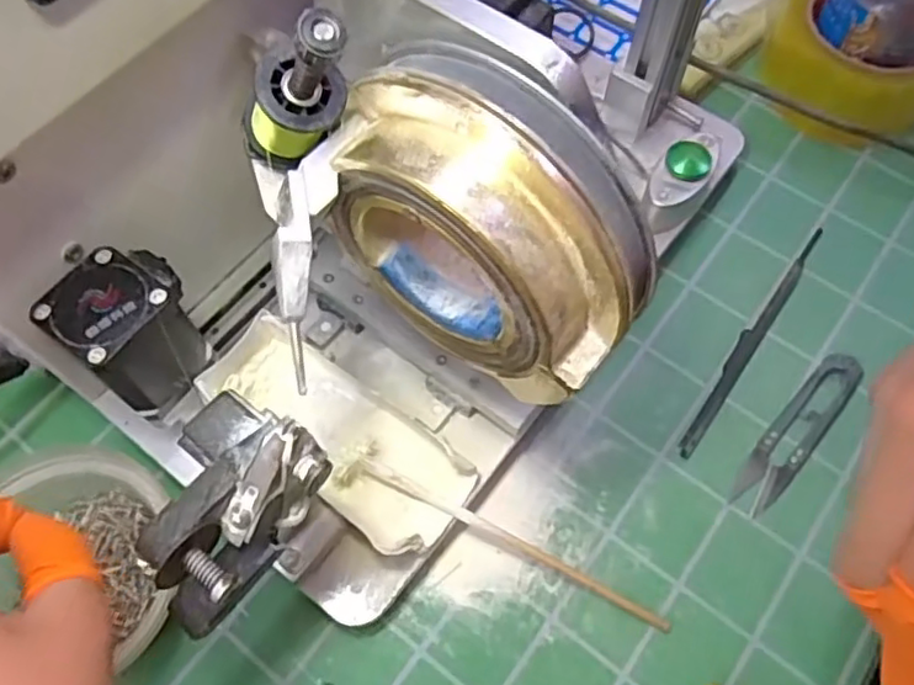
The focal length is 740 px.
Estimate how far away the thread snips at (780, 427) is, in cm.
37.1
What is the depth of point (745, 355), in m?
0.391
